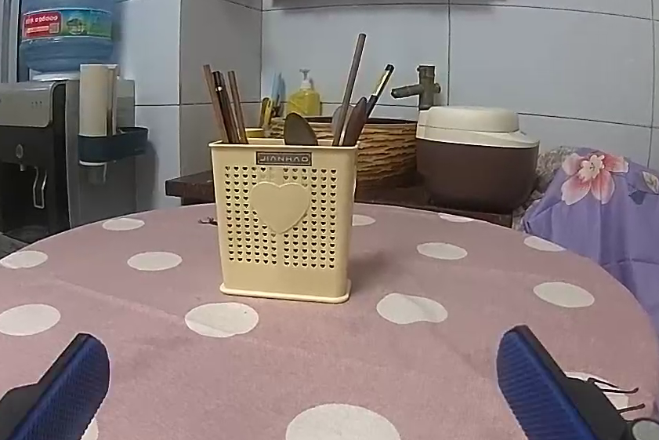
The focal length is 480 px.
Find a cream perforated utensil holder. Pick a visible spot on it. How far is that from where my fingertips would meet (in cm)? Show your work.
Where the fingertips would meet: pixel (308, 329), depth ≈ 12.9 cm
Cream perforated utensil holder: pixel (283, 201), depth ≈ 45.4 cm
Ahead = object depth - fingertip depth = 45.4 - 12.9 = 32.5 cm
Right of the fingertips ≈ -2.1 cm
Down from the fingertips ≈ -3.2 cm
Straight-line distance = √(ahead² + right² + down²) = √(32.5² + (-2.1)² + (-3.2)²) = 32.7 cm
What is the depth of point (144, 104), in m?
1.214
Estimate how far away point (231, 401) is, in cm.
30.5
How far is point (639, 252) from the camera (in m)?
0.668
